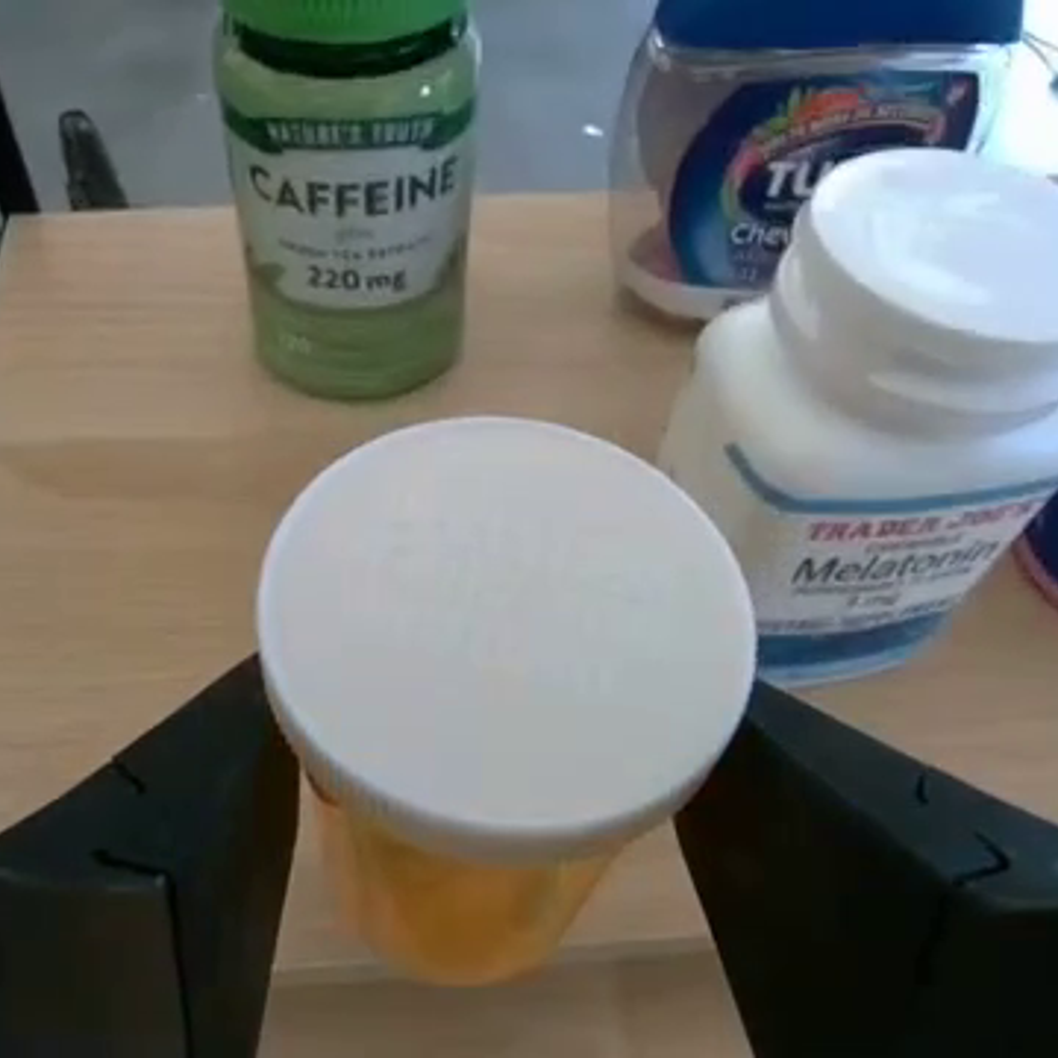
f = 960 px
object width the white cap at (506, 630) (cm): 4.3
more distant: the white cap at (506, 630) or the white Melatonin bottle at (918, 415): white Melatonin bottle
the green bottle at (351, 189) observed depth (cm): 16.4
